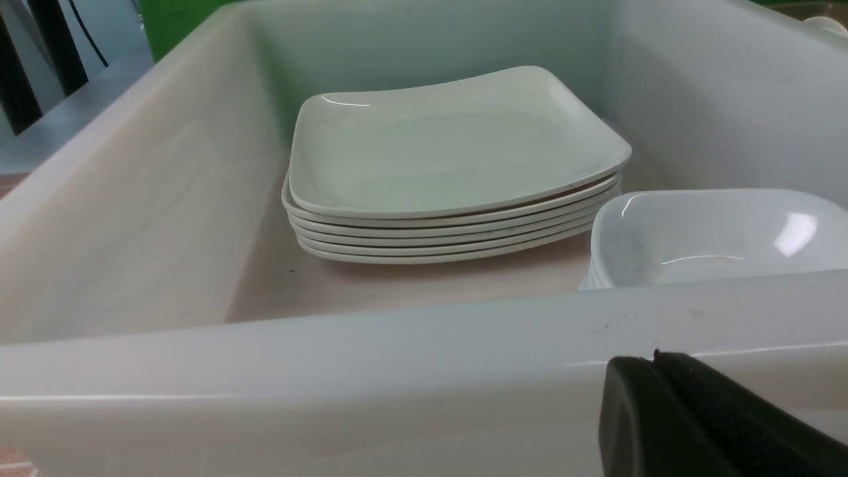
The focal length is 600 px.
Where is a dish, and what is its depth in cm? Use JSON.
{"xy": [490, 140], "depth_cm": 49.5}
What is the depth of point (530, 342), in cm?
14.3
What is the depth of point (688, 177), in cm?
44.9
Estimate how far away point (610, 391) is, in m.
0.114
